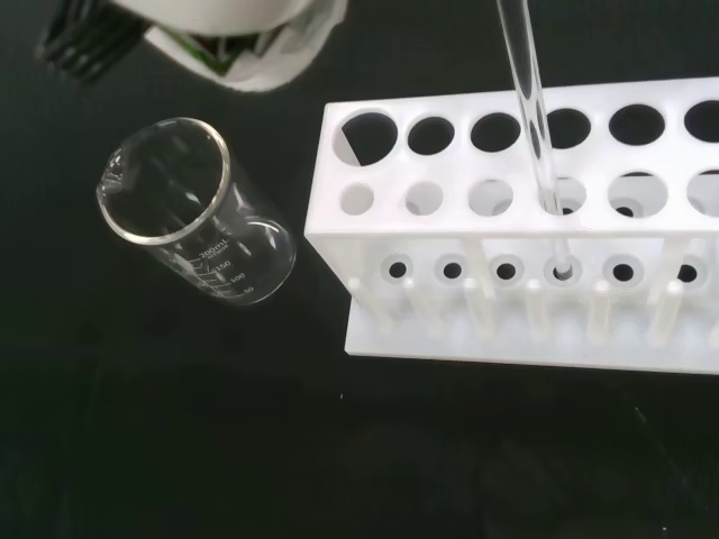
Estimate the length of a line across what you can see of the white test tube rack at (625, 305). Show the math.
True size ≈ 13.1 cm
Opposite edges: (512, 91), (512, 362)
Apparent size = 362 - 91 = 271 px
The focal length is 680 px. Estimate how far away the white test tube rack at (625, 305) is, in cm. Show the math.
Depth = focal length × true size / apparent size = 680 × 13.1 / 271 = 32.9 cm
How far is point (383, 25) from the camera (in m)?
0.46
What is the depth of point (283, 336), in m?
0.39
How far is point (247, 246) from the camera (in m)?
0.35
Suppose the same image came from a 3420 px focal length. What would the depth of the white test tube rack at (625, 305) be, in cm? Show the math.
Depth = focal length × true size / apparent size = 3420 × 13.1 / 271 = 165.3 cm
